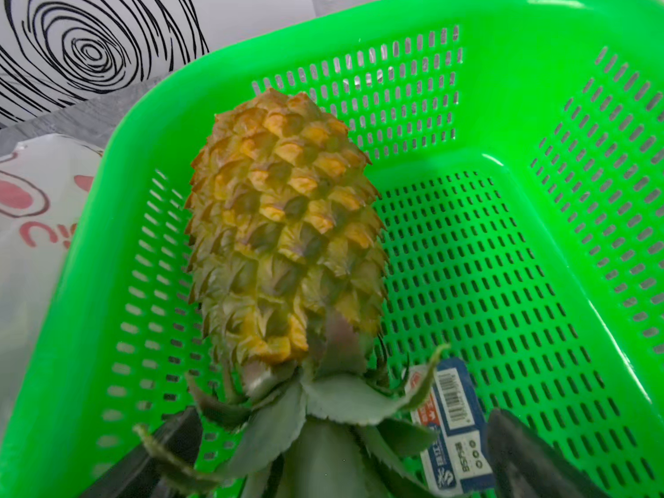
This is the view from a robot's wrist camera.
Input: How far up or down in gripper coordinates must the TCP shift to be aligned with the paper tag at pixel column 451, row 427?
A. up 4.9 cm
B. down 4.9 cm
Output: B
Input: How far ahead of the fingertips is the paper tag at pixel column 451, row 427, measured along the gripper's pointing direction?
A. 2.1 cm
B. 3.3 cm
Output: B
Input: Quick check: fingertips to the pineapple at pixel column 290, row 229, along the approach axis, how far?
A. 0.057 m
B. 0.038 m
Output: B
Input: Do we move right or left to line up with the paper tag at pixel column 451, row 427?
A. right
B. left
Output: A
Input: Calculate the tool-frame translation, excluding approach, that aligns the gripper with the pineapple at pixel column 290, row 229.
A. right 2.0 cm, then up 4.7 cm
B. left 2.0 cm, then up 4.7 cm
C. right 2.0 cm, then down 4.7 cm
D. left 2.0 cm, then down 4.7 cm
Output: B
